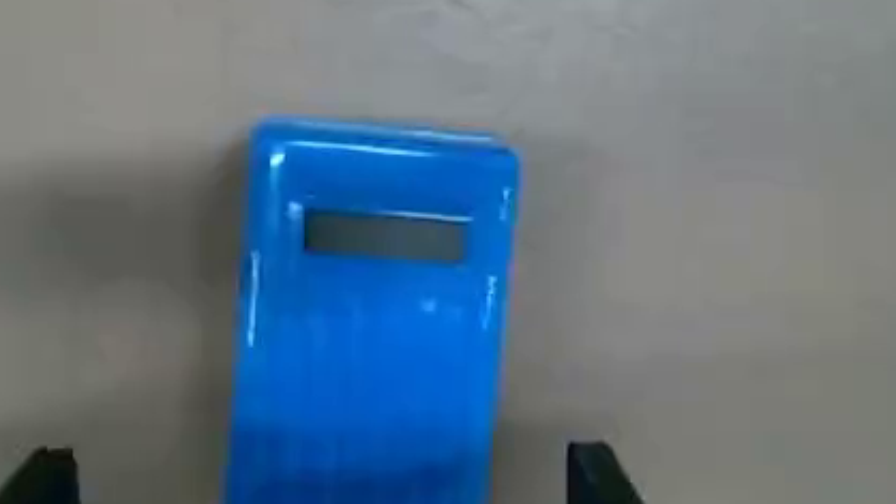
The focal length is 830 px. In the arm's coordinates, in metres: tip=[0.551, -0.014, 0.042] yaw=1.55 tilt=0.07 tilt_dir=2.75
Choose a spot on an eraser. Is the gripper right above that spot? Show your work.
Eraser: pixel (374, 382)
Where the gripper would land: (330, 445)
Offset right in the picture ≈ 0.009 m
Offset up in the picture ≈ 0.012 m
Picture right, in the arm's axes = (cos(yaw), sin(yaw)) = (cos(1.55), sin(1.55)) = (0.021, 1.000)
Picture up, in the arm's axes = (-sin(yaw), cos(yaw)) = (-1.000, 0.021)
Move = offset right × picture right + offset up × picture up = 0.009 × (0.021, 1.000) + 0.012 × (-1.000, 0.021) = (-0.012, 0.009) m
Goal = tip + move = (0.551, -0.014) + (-0.012, 0.009) = (0.539, -0.005) m
Length of the move = √((-0.012)² + 0.009²) = 0.015 m
Lined up (within 0.02 m)? 0.015 < 0.02, so yes
